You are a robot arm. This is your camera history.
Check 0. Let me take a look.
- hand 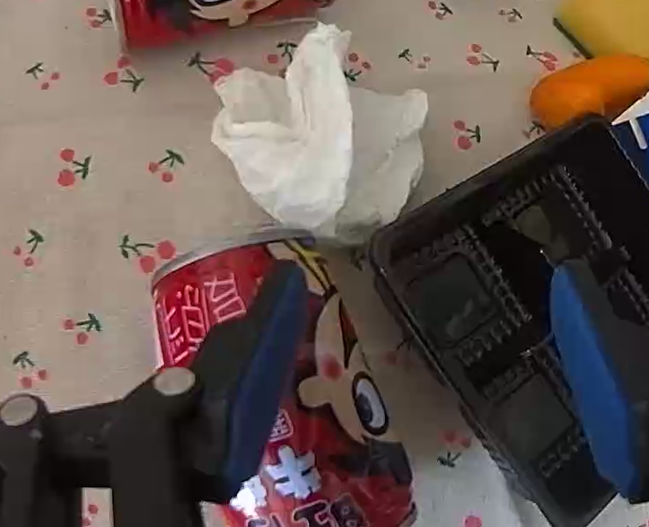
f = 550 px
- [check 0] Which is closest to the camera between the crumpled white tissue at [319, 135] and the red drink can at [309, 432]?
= red drink can
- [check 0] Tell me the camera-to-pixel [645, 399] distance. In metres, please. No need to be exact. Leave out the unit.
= 0.07
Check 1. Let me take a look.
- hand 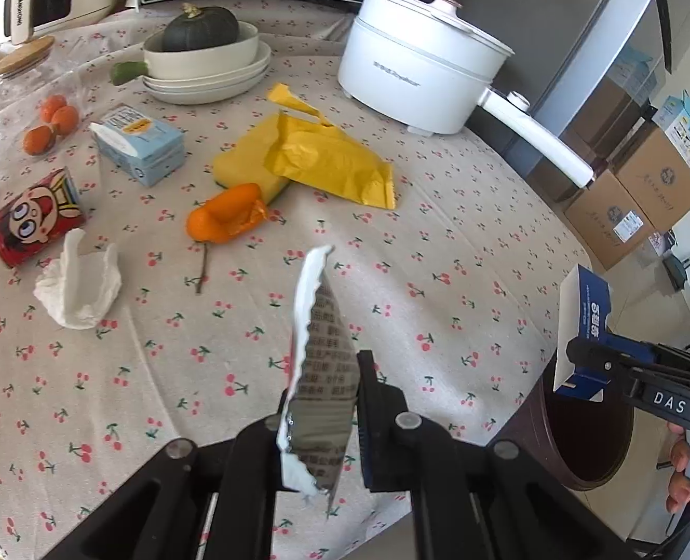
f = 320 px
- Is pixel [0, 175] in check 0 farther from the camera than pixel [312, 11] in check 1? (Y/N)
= N
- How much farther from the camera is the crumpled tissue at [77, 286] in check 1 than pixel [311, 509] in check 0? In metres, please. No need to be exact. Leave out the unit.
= 0.04
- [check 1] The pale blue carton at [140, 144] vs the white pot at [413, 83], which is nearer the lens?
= pale blue carton
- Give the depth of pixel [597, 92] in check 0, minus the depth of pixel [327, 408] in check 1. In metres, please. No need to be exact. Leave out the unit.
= 0.11
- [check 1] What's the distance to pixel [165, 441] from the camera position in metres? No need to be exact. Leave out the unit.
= 0.15
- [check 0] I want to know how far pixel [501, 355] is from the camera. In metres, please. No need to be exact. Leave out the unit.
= 0.15
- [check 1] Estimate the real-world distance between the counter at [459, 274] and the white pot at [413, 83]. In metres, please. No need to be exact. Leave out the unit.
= 0.25
